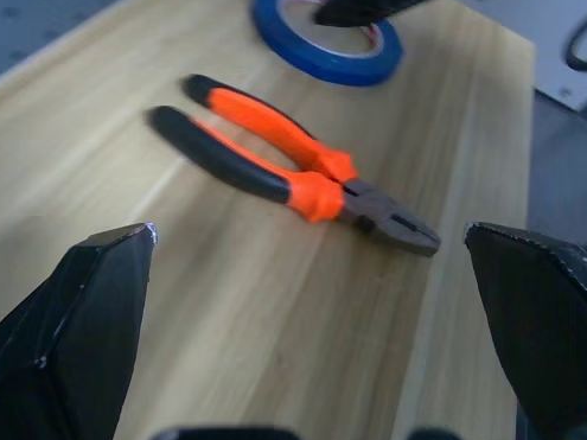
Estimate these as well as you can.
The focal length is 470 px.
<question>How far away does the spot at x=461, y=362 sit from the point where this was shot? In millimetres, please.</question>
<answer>216 mm</answer>
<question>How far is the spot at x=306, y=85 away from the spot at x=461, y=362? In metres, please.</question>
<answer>0.18 m</answer>
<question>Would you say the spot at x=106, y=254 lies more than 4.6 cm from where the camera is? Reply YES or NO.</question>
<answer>YES</answer>
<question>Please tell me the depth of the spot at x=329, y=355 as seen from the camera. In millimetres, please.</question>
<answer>198 mm</answer>
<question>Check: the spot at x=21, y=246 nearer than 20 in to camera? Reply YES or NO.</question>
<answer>YES</answer>
